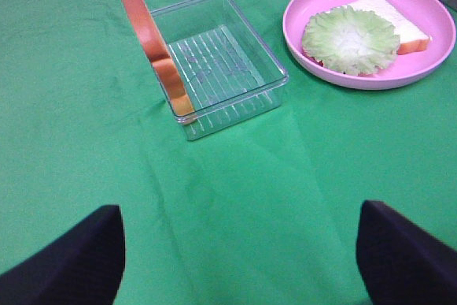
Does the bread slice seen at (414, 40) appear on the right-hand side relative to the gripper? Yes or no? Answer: Yes.
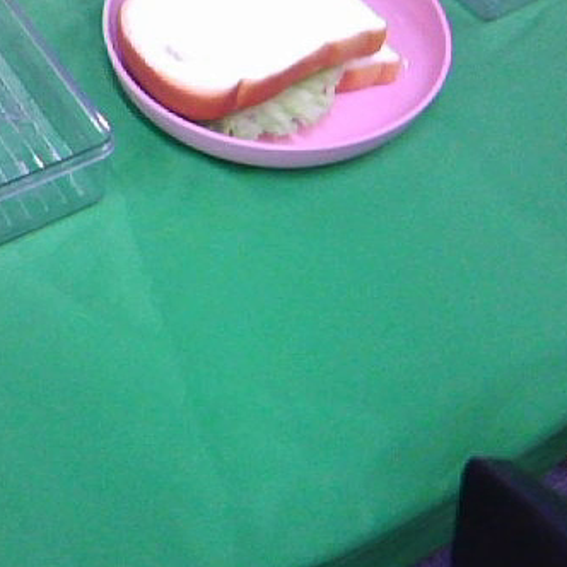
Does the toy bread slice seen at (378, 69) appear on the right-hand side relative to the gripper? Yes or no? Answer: Yes.
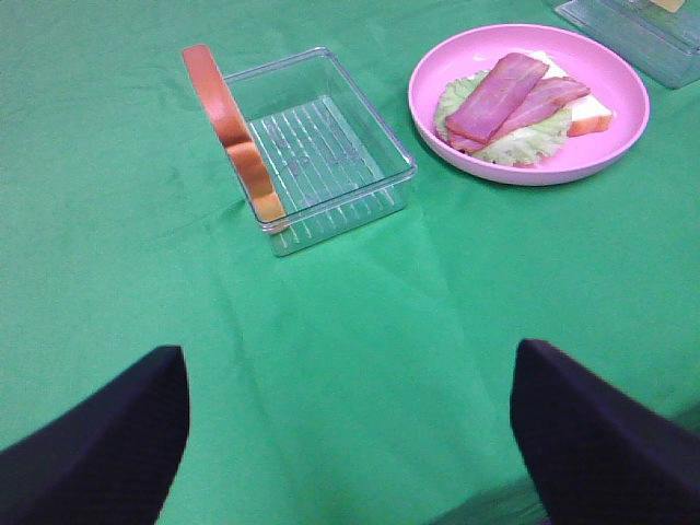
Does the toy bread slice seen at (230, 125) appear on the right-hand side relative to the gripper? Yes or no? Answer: No.
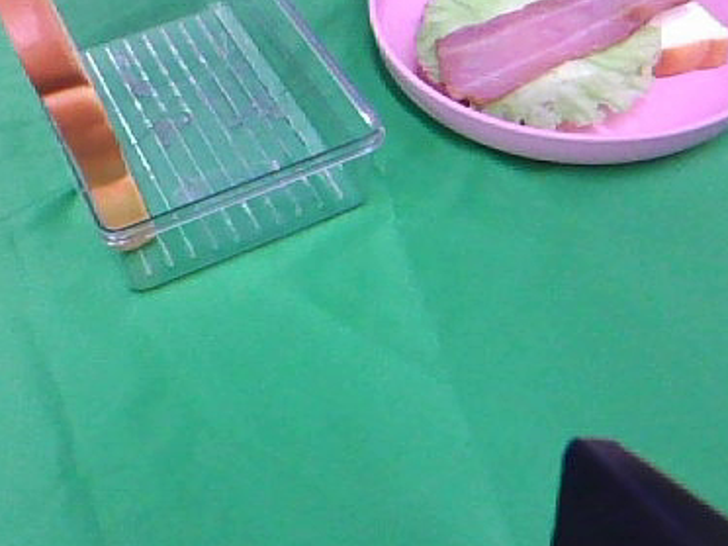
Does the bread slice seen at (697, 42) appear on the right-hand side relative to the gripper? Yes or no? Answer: Yes.
